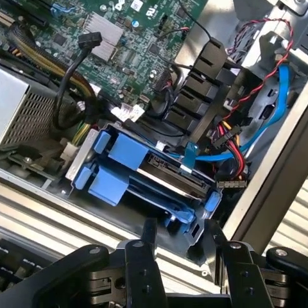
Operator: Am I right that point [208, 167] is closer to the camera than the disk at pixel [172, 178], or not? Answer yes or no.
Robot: No
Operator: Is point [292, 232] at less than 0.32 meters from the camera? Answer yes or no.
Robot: No
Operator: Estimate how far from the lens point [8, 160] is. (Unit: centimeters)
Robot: 21.1 centimeters
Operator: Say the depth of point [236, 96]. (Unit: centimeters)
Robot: 26.4 centimeters
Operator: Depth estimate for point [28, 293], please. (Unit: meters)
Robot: 0.076 meters
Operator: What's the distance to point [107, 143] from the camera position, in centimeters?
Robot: 20.6 centimeters
